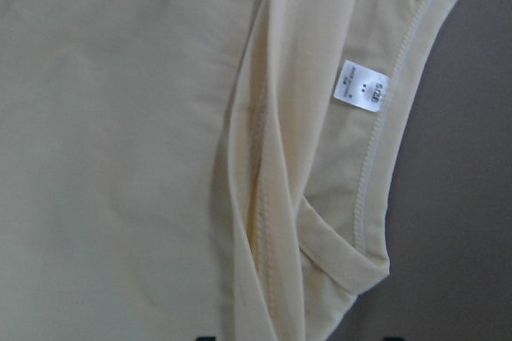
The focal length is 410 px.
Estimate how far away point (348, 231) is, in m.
0.21
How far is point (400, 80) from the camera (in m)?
0.22
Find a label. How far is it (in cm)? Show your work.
Position in the image: (361, 86)
Endpoints: (338, 77), (384, 95)
Apparent size = √((384 − 338)² + (95 − 77)²) = 49 px
Real size ≈ 2.6 cm
Distance = focal length × real size / apparent size = 410 × 2.6 / 49 = 21.8 cm
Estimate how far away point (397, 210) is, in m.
0.21
